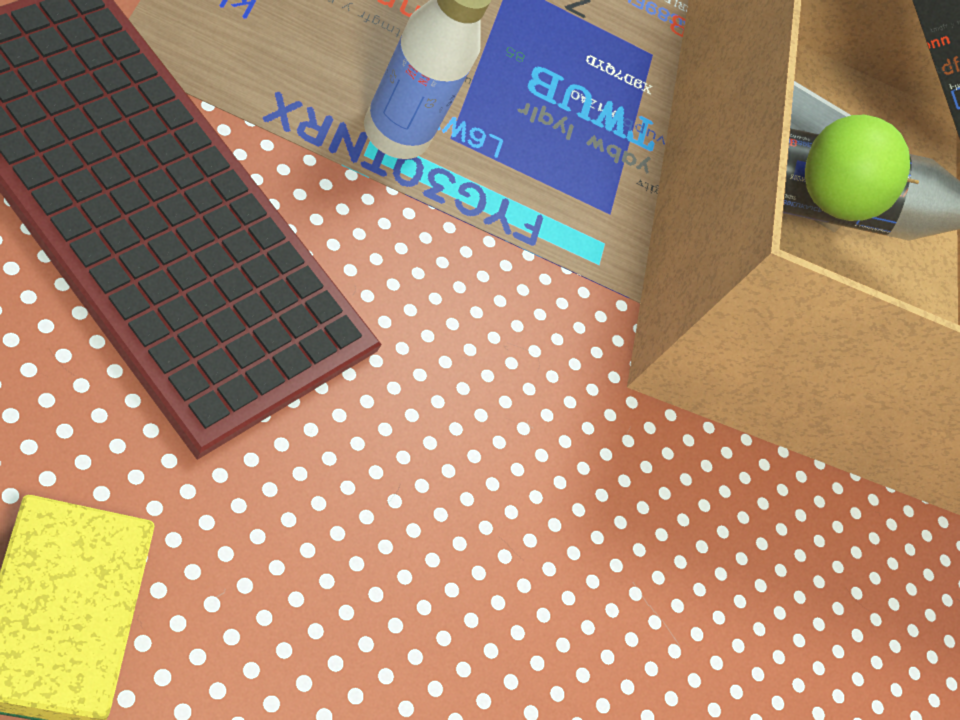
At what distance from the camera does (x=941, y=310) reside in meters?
0.92

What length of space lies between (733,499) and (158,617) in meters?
0.36

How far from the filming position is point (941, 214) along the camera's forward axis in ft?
2.72

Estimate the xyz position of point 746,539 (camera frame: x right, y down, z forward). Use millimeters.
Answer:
(168, 113, 771)

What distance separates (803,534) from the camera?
788mm

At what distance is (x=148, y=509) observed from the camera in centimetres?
64.3

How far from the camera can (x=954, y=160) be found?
1.01 meters

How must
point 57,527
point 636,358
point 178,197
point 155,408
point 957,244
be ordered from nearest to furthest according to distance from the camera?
1. point 57,527
2. point 155,408
3. point 178,197
4. point 636,358
5. point 957,244

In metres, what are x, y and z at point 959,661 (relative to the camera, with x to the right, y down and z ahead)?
(0.309, 0.194, 0.788)

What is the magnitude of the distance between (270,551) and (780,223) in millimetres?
327

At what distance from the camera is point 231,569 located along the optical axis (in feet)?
2.12

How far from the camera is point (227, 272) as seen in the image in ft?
2.31

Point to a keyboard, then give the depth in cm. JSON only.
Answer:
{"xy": [161, 226], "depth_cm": 70.2}

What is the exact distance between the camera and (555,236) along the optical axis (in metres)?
0.82

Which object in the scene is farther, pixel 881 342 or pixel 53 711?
pixel 881 342

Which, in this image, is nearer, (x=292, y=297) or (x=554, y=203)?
(x=292, y=297)

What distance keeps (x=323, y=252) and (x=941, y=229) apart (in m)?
0.42

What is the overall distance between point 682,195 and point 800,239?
0.429 feet
